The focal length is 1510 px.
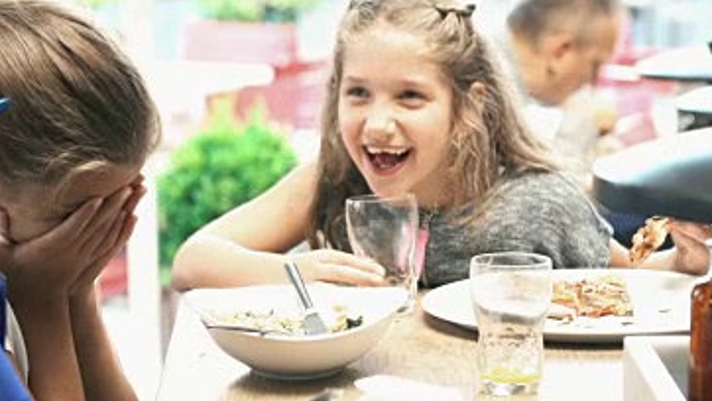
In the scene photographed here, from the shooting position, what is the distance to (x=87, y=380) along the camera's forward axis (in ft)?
6.45

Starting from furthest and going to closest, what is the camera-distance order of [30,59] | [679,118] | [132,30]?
[132,30] → [679,118] → [30,59]

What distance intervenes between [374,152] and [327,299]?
1.76ft

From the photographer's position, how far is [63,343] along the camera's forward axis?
5.91ft

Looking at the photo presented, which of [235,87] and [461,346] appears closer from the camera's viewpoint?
[461,346]

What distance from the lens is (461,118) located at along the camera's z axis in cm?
244

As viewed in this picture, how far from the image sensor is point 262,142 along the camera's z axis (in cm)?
441

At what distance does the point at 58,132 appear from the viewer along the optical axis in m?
1.73

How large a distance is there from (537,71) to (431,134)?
171cm

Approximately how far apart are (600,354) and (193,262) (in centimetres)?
70

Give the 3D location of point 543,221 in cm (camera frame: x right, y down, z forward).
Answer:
(29, 3, 237)

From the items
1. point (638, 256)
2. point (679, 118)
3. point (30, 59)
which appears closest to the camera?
point (30, 59)

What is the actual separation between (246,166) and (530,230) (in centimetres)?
212

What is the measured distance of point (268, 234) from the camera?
241 cm

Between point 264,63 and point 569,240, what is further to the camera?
point 264,63

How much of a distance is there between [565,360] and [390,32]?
0.82 meters

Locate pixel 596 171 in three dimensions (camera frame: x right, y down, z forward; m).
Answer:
(0.18, -0.02, 1.11)

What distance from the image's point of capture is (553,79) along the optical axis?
405cm

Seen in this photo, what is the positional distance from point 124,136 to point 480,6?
1.04m

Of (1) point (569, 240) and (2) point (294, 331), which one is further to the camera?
(1) point (569, 240)

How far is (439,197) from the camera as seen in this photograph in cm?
243

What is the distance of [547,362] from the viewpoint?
5.82ft

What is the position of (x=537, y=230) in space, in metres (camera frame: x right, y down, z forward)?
(0.28, 0.05, 2.36)
